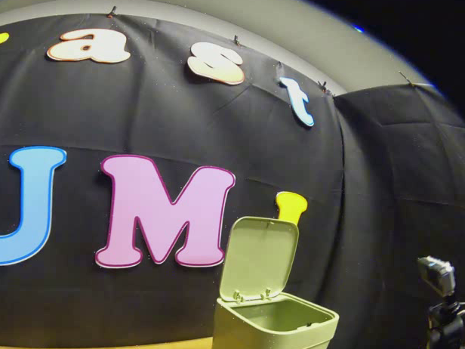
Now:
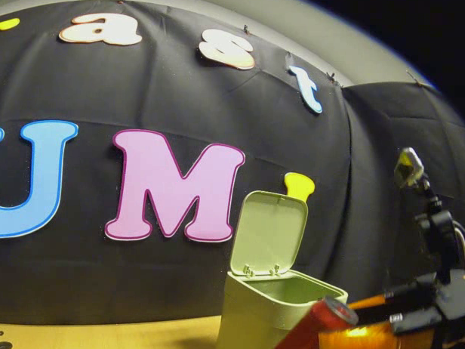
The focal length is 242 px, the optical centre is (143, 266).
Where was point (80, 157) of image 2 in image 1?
[68, 183]
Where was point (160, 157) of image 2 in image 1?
[149, 183]
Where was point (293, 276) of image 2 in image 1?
[284, 298]
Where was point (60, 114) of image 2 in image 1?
[48, 139]
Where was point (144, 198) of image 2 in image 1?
[134, 225]
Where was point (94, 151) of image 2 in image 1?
[83, 177]
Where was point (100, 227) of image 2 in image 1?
[90, 255]
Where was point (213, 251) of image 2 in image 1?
[204, 276]
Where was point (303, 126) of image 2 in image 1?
[294, 141]
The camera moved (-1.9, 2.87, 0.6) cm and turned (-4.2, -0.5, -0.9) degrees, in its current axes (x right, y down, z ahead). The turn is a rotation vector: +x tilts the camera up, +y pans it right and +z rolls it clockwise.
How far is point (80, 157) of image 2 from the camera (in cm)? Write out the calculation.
In image 1: (68, 183)
Lens distortion: too large to triangulate
Estimated depth ≈ 48.0 cm
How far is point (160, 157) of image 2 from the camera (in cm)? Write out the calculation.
In image 1: (149, 183)
Lens distortion: too large to triangulate
Estimated depth ≈ 52.6 cm
